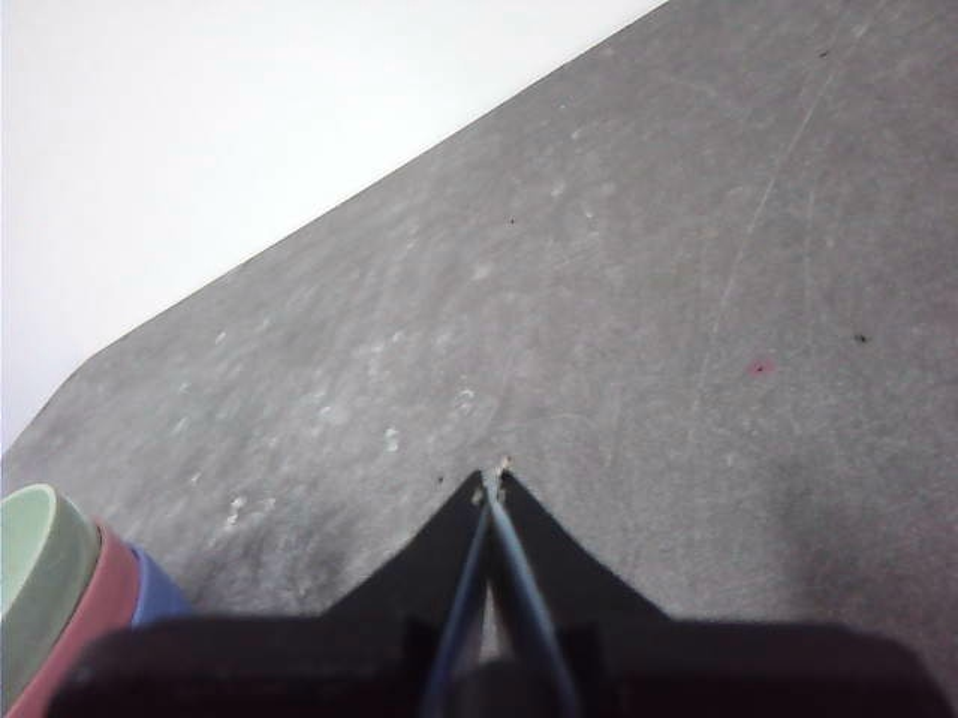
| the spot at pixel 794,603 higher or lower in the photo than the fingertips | lower |
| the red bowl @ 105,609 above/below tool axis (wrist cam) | down by 11 centimeters |
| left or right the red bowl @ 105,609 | left |
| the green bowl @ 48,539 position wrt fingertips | left by 16 centimeters, down by 8 centimeters, forward by 9 centimeters |
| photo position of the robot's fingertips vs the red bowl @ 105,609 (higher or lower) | higher |
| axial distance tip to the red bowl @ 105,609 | 8 centimeters |
